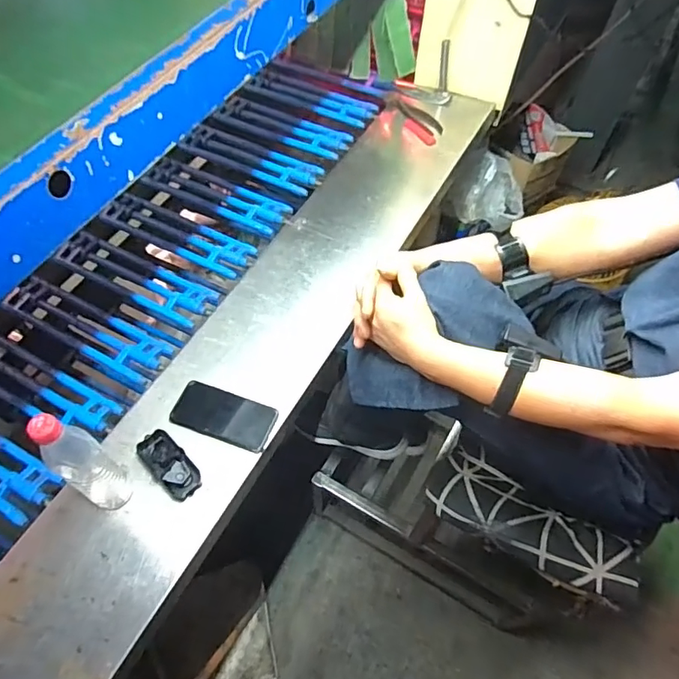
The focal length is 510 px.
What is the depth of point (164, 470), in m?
0.749
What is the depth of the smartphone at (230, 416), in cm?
82.0
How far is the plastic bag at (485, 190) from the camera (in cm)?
147.4
